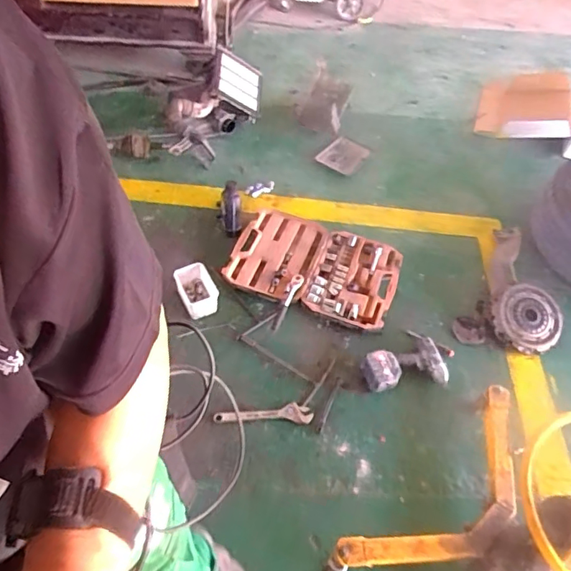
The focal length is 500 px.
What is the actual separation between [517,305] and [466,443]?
1.693 ft

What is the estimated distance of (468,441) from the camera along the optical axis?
1.406m

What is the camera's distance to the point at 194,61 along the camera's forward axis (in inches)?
88.72

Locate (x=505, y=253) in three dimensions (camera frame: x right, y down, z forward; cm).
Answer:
(82.0, -11.9, 184.8)

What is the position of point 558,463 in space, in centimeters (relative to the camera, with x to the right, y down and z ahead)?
(78.3, 51.0, 141.9)

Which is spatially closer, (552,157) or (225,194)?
(225,194)

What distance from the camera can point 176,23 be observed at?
210.8 centimetres

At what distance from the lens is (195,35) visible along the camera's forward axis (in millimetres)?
2137

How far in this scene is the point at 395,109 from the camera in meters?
2.334

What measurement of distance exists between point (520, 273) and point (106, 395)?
180.5 cm

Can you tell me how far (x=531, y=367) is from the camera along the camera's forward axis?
5.332ft

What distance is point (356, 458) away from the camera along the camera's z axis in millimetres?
1405

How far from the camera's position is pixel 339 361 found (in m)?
1.618

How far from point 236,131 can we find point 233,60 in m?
0.285

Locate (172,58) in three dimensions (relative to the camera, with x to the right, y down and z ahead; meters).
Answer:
(-0.516, -1.038, 2.262)

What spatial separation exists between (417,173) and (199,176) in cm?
90.7

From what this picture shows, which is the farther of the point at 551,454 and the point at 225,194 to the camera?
the point at 225,194

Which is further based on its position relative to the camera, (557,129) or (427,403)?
(557,129)

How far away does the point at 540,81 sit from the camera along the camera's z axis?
240.4 cm

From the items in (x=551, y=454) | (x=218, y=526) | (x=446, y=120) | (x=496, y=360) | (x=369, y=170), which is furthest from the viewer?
(x=446, y=120)

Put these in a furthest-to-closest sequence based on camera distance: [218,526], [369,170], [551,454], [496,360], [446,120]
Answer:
[446,120], [369,170], [496,360], [551,454], [218,526]

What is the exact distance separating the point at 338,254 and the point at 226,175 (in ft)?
2.028

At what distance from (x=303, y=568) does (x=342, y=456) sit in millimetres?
298
